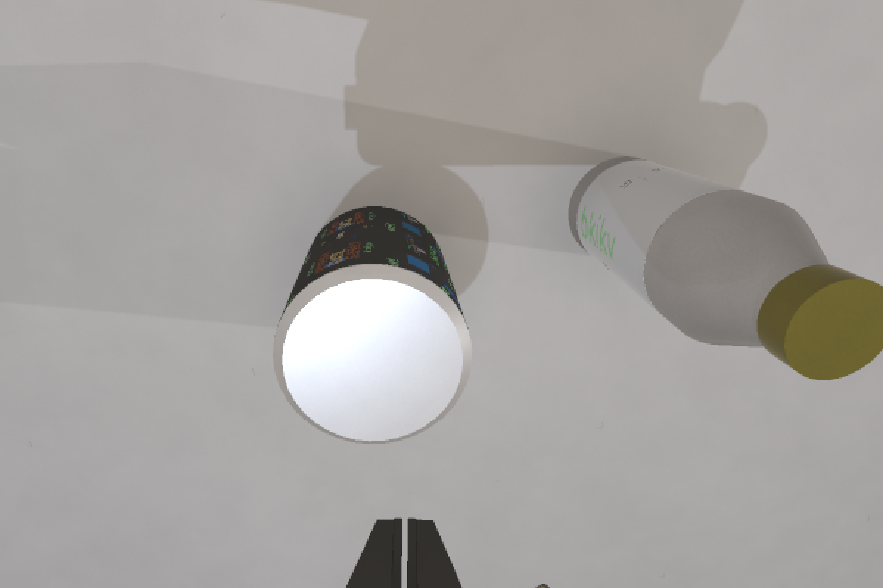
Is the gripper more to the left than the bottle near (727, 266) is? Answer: Yes.
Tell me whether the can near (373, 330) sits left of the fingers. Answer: Yes.
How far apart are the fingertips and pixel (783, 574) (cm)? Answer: About 43.1 cm.
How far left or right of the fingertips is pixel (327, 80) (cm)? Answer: Left: 3.8 cm.
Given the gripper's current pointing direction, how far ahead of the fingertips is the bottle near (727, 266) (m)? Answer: About 0.094 m.
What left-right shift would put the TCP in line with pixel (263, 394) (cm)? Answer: Left: 8.4 cm.
